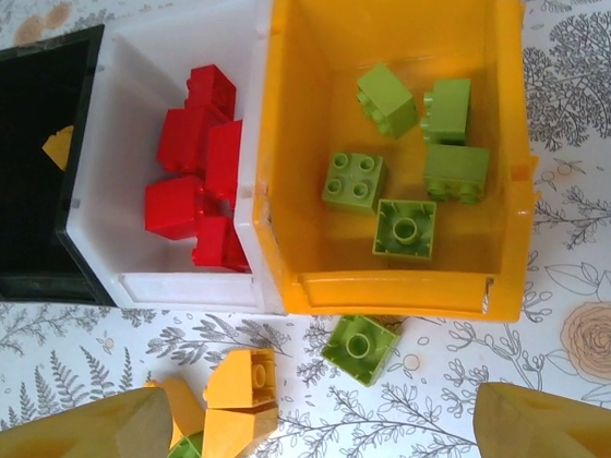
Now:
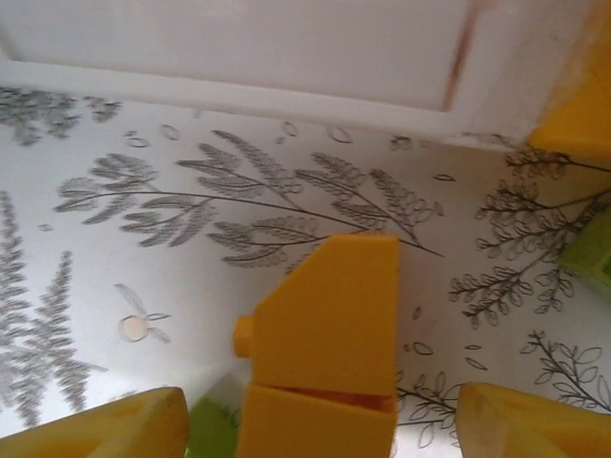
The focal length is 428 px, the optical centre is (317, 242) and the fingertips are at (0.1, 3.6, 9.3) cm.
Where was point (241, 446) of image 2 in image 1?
[205, 433]
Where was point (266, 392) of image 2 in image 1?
[213, 411]
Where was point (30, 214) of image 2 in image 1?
[135, 356]
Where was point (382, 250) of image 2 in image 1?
[245, 354]
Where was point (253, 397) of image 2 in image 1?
[209, 413]
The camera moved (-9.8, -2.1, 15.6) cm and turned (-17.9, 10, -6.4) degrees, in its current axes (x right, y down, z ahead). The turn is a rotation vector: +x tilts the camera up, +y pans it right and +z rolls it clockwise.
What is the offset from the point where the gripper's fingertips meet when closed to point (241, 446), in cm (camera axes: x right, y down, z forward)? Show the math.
Match in image 1: (205, 433)
Lens distortion: small
Without the rotation = (205, 433) rotated by (17.9, -10, 6.4) degrees = (120, 278)
Disparity in y = 278 - 446 = -168 px
Pixels from centre = 278 - 242 = 36 px
Depth = (focal length * move down - pixels from centre * move ahead) / disparity = (428 * (-2.1) - 36 * 15.6) / (-168) = (-898.8 - 561.6) / (-168) = -1460.4 / (-168) = 8.7 cm
Right of the camera = (x - centre x) * depth / focal length = (241 - 317) * 8.7 / 428 = -1.5 cm
Down from the camera = (y - centre y) * depth / focal length = (446 - 242) * 8.7 / 428 = 4.1 cm
From the fingertips = (right, down, depth) - fingertips = (-1.5, 4.1, 8.7) - (0.1, 3.6, 9.3) = (-1.6, 0.5, -0.6) cm
Between the fingers? yes
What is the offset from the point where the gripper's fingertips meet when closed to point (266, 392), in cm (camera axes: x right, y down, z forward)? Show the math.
Match in image 1: (213, 411)
Lens distortion: small
Without the rotation = (213, 411) rotated by (17.9, -10, 6.4) degrees = (128, 258)
Disparity in x = 128 - 266 = -138 px
Pixels from centre = 128 - 317 = -189 px
Depth = (focal length * move right - pixels from centre * move ahead) / disparity = (428 * (-9.8) - (-189) * 15.6) / (-138) = (-4194.4 - (-2948.4)) / (-138) = -1246 / (-138) = 9.0 cm
Right of the camera = (x - centre x) * depth / focal length = (266 - 317) * 9.0 / 428 = -1.1 cm
Down from the camera = (y - centre y) * depth / focal length = (392 - 242) * 9.0 / 428 = 3.2 cm
From the fingertips = (right, down, depth) - fingertips = (-1.1, 3.2, 9.0) - (0.1, 3.6, 9.3) = (-1.2, -0.4, -0.3) cm
Between the fingers? yes
